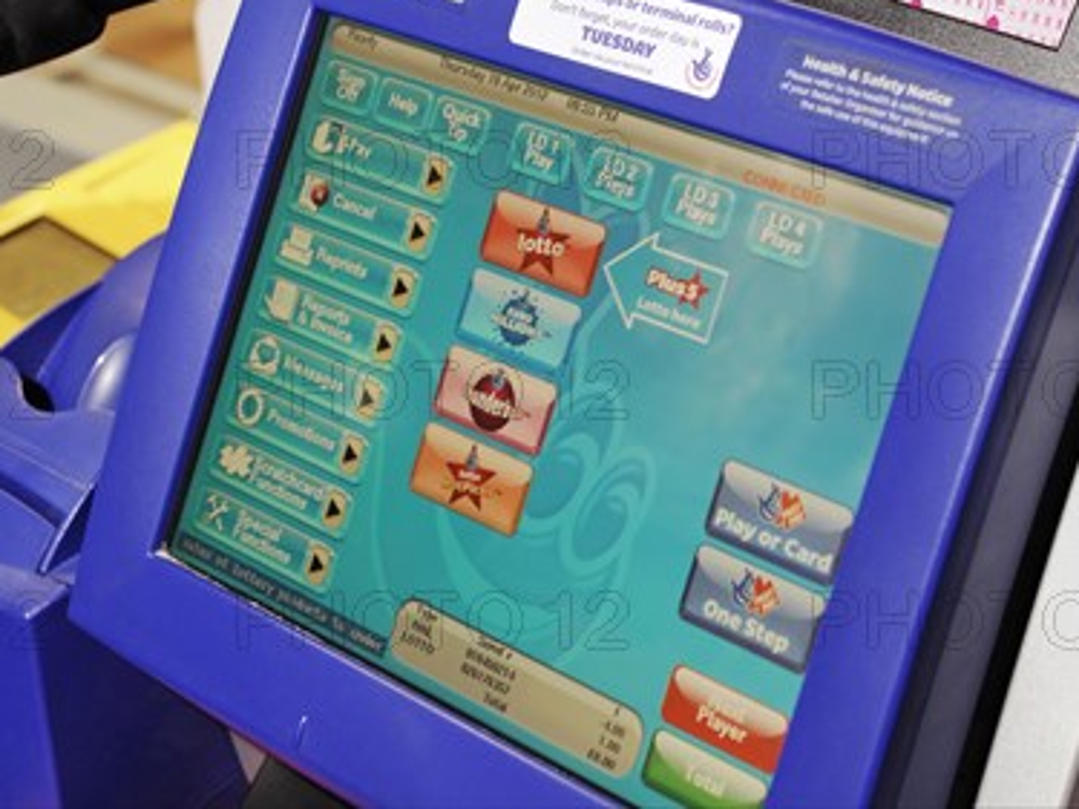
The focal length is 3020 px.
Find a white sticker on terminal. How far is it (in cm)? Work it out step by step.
Position in the image: (625, 30)
Endpoints: (519, 1), (732, 56)
Span in pixels = sqrt((732 - 519)^2 + (56 - 1)^2) = 220 px
Real span ≈ 6.1 cm
Depth = focal length * real span / span in pixels = 3020 * 6.1 / 220 = 83.7 cm
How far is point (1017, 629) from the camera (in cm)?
78.1
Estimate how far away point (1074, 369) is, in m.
0.768
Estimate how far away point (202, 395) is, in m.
0.900
